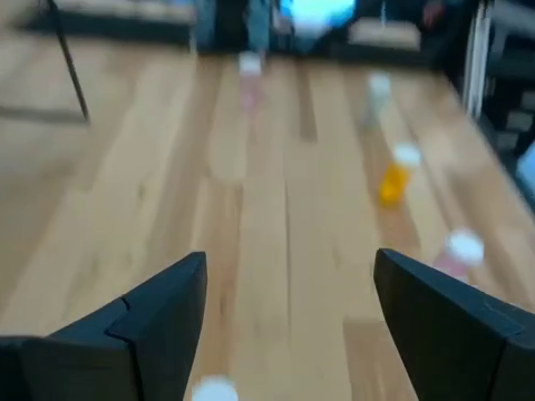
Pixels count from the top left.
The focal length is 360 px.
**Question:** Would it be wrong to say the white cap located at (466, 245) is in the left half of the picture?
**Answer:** Yes

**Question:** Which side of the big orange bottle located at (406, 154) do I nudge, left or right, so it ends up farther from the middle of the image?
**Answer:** Left

